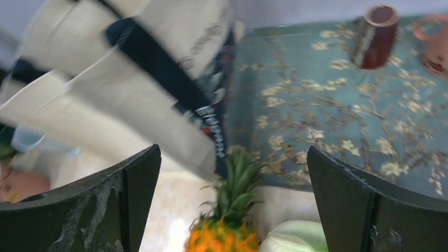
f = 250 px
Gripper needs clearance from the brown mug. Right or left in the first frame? left
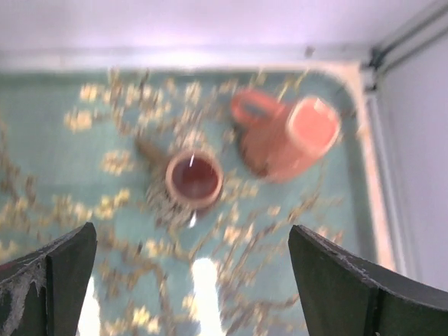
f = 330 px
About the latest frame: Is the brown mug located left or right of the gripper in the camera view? right
